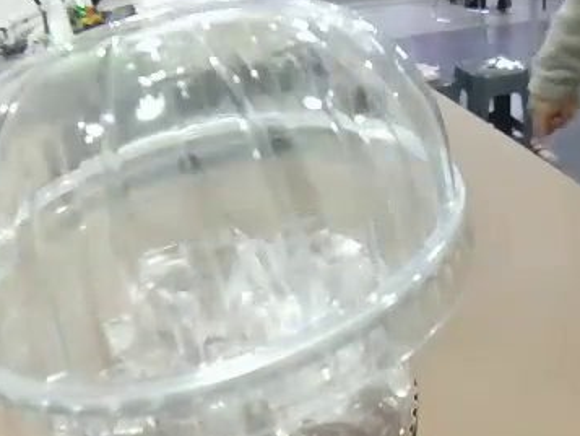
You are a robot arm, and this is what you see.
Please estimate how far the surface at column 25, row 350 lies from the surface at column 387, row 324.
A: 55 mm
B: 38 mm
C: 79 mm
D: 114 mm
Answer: A: 55 mm
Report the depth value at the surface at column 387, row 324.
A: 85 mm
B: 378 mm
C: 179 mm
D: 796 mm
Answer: A: 85 mm
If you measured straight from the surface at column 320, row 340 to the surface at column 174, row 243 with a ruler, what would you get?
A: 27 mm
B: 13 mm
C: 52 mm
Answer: A: 27 mm
